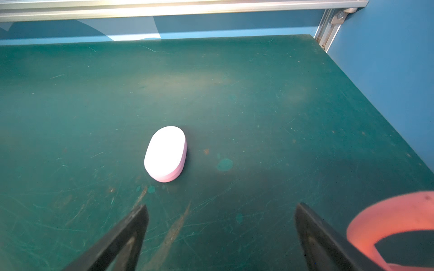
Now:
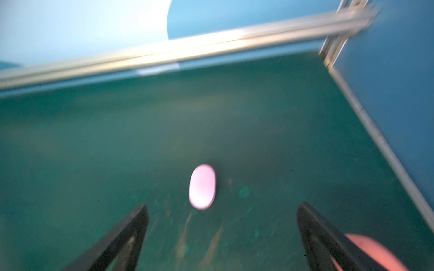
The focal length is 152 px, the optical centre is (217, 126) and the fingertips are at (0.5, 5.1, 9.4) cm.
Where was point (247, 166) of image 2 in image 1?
[230, 135]
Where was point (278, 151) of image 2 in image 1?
[269, 121]
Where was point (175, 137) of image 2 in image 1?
[141, 100]
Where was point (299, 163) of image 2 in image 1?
[295, 134]
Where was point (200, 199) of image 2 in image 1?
[159, 169]
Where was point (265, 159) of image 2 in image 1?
[253, 128]
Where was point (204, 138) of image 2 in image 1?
[178, 103]
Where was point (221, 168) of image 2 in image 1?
[196, 135]
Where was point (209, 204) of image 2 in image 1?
[173, 176]
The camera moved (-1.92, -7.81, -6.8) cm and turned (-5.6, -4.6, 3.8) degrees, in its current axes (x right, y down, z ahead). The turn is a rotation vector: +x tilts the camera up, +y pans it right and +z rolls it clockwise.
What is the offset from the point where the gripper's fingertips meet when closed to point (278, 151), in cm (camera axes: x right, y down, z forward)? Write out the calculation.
In image 1: (269, 121)
Lens distortion: small
With the camera's turn undone = (269, 121) rotated by (5.6, 4.6, -3.8) degrees = (283, 102)
Shift in y = 102 - 151 = -49 px
Pixels from centre = 102 - 126 = -24 px
Depth = (focal length · move down - pixels from centre · move ahead) / shift = (152 · (-7.81) - (-24) · (-6.8)) / (-49) = (-1187.12 - 163.2) / (-49) = -1350.32 / (-49) = 27.6 cm
Right of the camera ≈ 11.1 cm
Down from the camera ≈ 4.2 cm
From the fingertips = (right, down, depth) - fingertips = (11.1, 4.2, 27.6) - (0.5, 5.1, 9.4) = (10.6, -0.9, 18.2) cm
Between the fingers? no
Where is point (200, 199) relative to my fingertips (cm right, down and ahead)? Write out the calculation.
In image 1: (159, 169)
Lens distortion: small
With the camera's turn undone = (159, 169) rotated by (5.6, 4.6, -3.8) degrees = (176, 156)
Shift in y = 156 - 199 = -43 px
Pixels from centre = 156 - 126 = 30 px
Depth = (focal length · move down - pixels from centre · move ahead) / shift = (152 · (-7.81) - 30 · (-6.8)) / (-43) = (-1187.12 - (-204)) / (-43) = -983.12 / (-43) = 22.9 cm
Right of the camera ≈ -2.6 cm
Down from the camera ≈ 10.2 cm
From the fingertips = (right, down, depth) - fingertips = (-2.6, 10.2, 22.9) - (0.5, 5.1, 9.4) = (-3.1, 5.1, 13.5) cm
Between the fingers? no
